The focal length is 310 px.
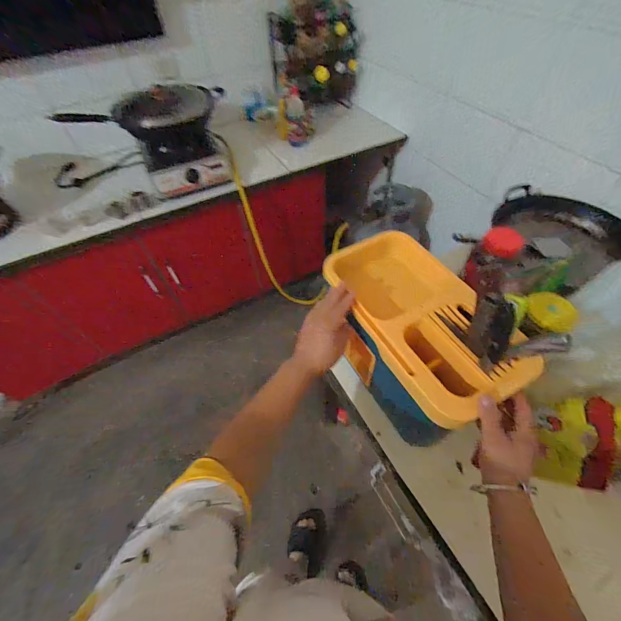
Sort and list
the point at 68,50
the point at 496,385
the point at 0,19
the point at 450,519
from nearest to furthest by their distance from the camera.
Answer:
the point at 496,385
the point at 450,519
the point at 0,19
the point at 68,50

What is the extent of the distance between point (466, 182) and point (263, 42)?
1.082 meters

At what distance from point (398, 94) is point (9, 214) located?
5.288ft

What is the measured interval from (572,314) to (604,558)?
0.384 m

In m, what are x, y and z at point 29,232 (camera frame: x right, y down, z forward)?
(-1.081, -0.298, 1.179)

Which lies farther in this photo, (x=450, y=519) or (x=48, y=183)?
(x=48, y=183)

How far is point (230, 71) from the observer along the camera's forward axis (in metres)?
1.398

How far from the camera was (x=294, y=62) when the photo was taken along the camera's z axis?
1.376m

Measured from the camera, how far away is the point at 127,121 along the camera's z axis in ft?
3.508

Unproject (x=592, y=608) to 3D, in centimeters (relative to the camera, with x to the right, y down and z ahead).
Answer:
(42.5, 44.9, 46.1)

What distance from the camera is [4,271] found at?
0.877 meters

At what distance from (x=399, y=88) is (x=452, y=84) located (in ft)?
0.793

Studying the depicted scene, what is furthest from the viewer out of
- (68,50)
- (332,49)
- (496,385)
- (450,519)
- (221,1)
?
(332,49)

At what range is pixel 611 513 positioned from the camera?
0.489m

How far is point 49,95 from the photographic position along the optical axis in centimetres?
111.5

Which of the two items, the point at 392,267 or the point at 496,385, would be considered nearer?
the point at 496,385

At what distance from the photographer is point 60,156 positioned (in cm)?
116.7

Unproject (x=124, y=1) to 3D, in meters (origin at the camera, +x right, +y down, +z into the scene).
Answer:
(-0.666, -1.105, 1.097)

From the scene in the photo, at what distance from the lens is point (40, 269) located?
0.946 meters

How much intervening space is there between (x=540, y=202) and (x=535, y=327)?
2.023 ft

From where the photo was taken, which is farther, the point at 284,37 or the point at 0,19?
the point at 284,37

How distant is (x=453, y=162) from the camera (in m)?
1.285

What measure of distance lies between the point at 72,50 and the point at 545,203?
1692 millimetres
